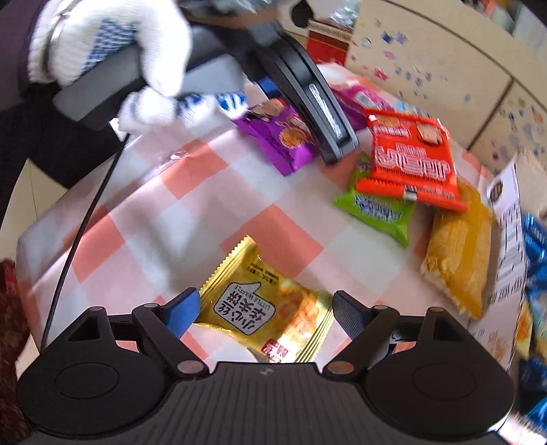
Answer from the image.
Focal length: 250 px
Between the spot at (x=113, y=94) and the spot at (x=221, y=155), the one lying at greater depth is the spot at (x=221, y=155).
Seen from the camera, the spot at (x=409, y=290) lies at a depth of 17.0 cm.
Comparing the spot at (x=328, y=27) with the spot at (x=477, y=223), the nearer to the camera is the spot at (x=477, y=223).
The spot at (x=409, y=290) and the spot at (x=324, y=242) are 7.7 cm apart.
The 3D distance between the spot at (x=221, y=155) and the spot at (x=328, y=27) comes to 55.5 cm.
